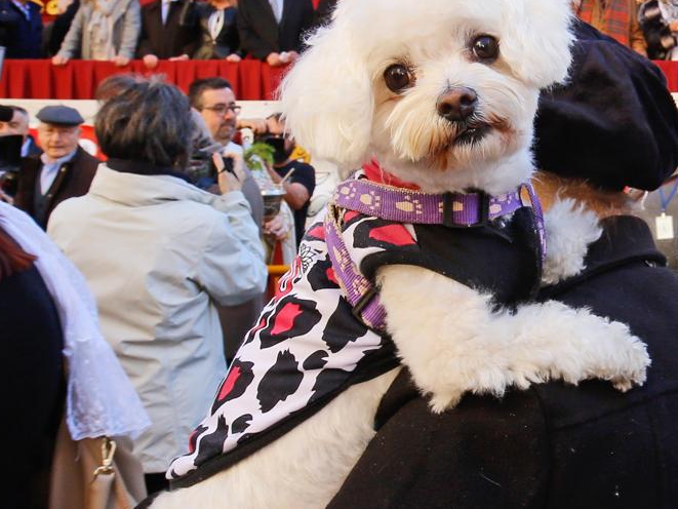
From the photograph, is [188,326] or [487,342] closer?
[487,342]

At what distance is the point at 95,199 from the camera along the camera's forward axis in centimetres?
398

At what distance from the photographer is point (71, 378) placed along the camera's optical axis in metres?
2.30

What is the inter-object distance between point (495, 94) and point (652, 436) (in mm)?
633

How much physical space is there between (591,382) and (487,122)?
51 centimetres

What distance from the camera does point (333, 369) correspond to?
1477mm

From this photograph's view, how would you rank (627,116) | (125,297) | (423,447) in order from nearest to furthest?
(423,447) → (627,116) → (125,297)

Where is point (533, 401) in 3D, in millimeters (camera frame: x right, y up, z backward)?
(212, -160, -1265)

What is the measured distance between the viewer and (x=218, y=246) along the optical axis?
3948mm

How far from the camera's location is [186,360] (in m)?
3.93

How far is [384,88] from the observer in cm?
177

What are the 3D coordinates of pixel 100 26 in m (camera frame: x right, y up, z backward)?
(-2.39, 2.28, -11.81)

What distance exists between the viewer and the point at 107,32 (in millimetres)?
11774

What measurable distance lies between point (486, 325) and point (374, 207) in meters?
0.25

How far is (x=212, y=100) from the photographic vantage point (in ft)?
19.8

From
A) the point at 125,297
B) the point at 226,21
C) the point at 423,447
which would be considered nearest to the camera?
the point at 423,447

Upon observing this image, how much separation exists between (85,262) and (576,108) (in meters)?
2.64

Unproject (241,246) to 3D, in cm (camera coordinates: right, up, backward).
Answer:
(-34, 3, -405)

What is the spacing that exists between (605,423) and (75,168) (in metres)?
4.97

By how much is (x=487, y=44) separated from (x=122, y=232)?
7.56 feet

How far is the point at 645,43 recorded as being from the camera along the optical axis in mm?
11244

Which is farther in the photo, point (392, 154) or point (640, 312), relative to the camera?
point (392, 154)

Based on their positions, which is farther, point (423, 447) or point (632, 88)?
point (632, 88)
